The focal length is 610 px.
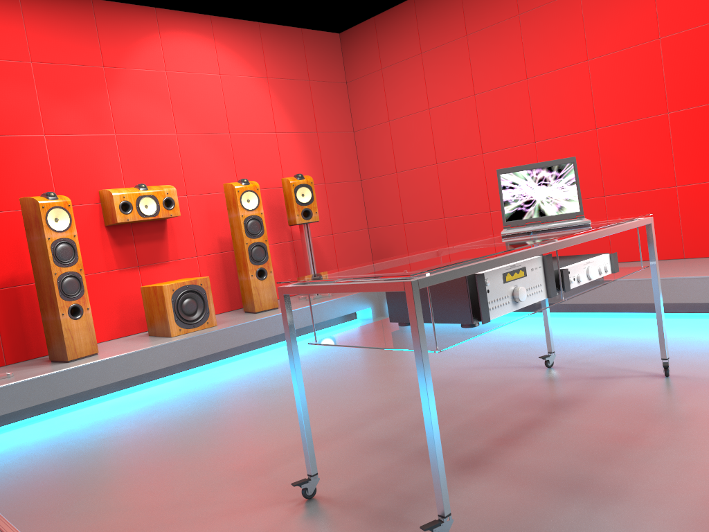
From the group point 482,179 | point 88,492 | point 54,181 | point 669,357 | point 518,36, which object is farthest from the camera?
point 482,179

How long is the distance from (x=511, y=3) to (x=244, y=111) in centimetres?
238

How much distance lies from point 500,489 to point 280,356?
2.61 m

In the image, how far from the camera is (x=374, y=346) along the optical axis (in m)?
1.74

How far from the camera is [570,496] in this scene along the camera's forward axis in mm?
1699

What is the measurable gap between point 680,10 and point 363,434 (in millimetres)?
3511

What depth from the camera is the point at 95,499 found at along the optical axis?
7.19ft

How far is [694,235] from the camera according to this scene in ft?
13.7

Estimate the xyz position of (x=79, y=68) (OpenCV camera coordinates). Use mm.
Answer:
(-1983, -1423, 4435)

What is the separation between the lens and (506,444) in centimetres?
213

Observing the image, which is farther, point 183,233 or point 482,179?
point 482,179

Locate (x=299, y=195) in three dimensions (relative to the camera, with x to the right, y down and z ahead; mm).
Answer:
(-457, -584, 5098)

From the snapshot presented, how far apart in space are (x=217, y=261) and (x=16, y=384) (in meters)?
2.04

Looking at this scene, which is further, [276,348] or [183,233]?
[183,233]

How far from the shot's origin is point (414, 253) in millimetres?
2247

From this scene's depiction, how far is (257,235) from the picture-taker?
4.78 meters

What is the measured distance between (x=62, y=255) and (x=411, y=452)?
2639 millimetres

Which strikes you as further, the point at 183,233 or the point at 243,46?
the point at 243,46

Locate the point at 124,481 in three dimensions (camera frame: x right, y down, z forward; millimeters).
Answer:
(-872, 814, 2325)

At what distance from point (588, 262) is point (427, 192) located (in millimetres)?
3576

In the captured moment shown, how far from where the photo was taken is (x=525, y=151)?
195 inches

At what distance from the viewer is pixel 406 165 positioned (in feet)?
19.2

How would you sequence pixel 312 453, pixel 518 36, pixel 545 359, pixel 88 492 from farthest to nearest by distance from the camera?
pixel 518 36 > pixel 545 359 > pixel 88 492 > pixel 312 453
